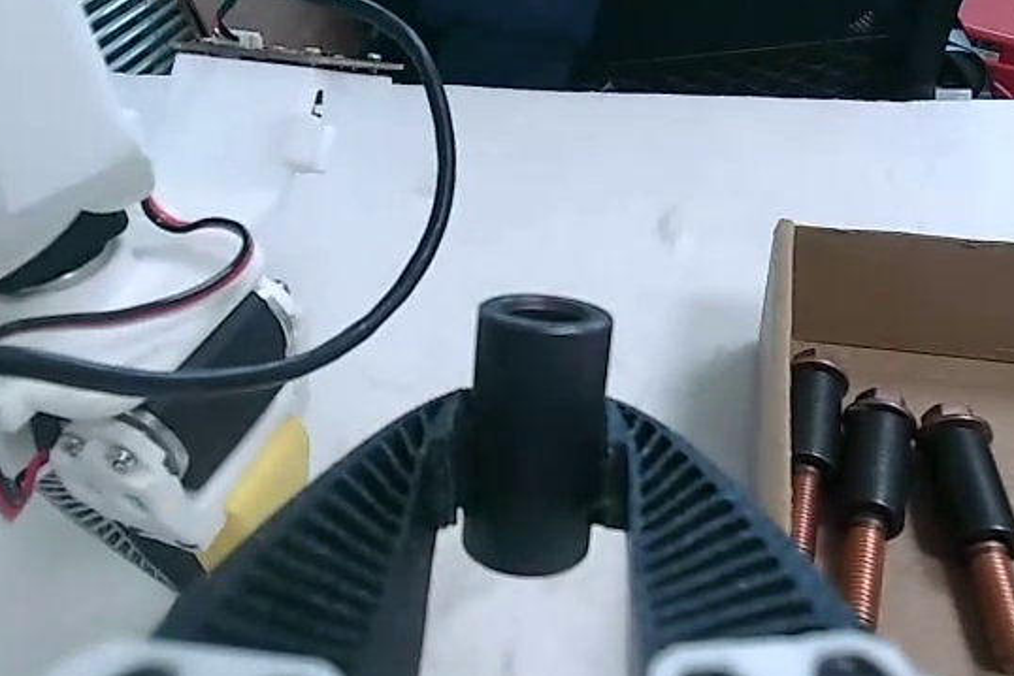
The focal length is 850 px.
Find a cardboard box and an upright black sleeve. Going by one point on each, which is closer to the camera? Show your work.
Cardboard box: at (960, 281), depth ≈ 26.5 cm
Upright black sleeve: at (545, 366), depth ≈ 11.9 cm
Compare the depths: 11.9 < 26.5
Closer: upright black sleeve
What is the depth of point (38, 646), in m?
0.219
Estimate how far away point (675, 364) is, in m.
0.288
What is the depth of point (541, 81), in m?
0.494
